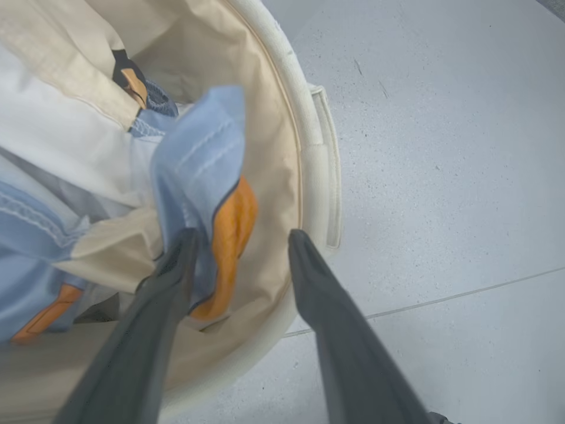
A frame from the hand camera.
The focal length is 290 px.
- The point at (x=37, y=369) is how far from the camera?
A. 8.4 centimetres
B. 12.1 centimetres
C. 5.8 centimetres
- B. 12.1 centimetres
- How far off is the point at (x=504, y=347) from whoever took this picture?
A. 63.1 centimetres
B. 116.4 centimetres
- A. 63.1 centimetres
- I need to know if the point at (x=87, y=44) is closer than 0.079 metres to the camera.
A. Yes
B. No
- B. No
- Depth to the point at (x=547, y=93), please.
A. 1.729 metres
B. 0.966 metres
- B. 0.966 metres
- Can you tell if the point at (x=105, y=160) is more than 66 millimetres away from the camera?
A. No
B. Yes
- B. Yes
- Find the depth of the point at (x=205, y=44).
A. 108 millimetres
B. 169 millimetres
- B. 169 millimetres
